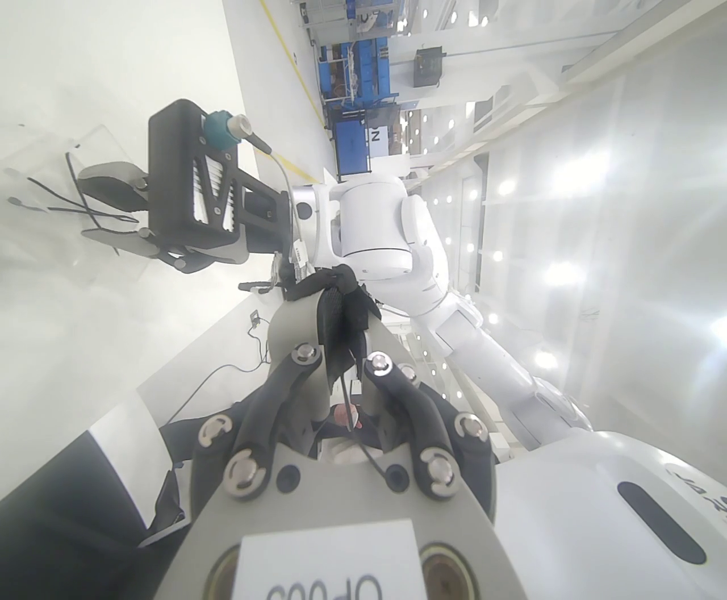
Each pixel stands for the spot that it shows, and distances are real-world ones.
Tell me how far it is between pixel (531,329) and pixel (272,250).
~610.2cm
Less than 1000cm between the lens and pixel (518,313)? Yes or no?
yes
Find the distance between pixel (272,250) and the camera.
~23.3cm
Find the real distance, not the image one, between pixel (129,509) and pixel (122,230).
~62.3cm
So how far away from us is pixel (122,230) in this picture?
~25.6cm
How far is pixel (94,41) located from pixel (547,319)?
~606.6cm
